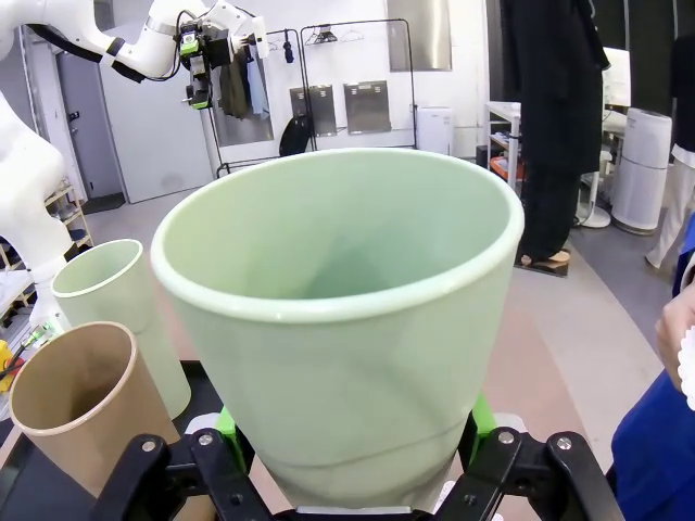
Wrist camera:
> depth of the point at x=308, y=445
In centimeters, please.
8.0 centimeters.
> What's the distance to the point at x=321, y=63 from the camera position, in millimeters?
3350 millimeters.
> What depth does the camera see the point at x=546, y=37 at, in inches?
54.8 inches.
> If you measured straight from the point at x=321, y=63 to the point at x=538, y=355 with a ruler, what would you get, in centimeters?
366.1 centimeters.
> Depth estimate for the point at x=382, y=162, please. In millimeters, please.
120 millimeters.
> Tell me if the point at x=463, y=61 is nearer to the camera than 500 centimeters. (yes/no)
Yes.
